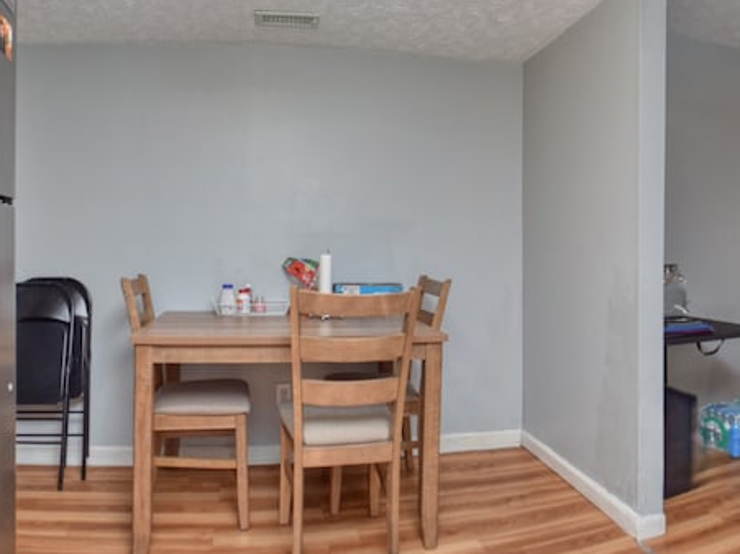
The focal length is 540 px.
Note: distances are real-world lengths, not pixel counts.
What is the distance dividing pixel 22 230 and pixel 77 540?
160cm

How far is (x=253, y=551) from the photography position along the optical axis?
1.96m

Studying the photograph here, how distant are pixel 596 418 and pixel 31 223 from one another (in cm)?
293

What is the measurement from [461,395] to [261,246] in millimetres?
1400

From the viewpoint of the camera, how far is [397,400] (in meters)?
1.82

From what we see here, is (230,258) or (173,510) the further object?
(230,258)

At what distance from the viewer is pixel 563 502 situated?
2385 millimetres

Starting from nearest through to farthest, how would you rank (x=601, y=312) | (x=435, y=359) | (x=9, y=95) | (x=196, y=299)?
(x=9, y=95) → (x=435, y=359) → (x=601, y=312) → (x=196, y=299)

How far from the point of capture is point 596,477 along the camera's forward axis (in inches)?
93.8

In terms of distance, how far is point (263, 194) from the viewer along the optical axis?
2867 mm

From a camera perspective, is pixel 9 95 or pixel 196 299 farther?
pixel 196 299

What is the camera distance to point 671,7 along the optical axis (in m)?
2.80

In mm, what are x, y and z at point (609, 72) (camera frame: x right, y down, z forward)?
(1007, -856, 2301)

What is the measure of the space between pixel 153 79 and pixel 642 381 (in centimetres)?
271

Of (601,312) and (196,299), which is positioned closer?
(601,312)

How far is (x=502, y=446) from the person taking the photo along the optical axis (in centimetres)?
305

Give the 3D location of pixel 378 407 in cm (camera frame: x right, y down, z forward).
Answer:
(3, 51, 206)

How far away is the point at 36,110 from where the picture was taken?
2.74 meters

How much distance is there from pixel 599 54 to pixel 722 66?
159 cm

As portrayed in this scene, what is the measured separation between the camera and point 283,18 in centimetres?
256

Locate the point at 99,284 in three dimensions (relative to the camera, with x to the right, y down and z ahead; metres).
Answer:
(-1.42, 0.04, 2.77)

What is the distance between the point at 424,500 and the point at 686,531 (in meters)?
1.08

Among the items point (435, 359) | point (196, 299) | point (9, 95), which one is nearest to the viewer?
point (9, 95)
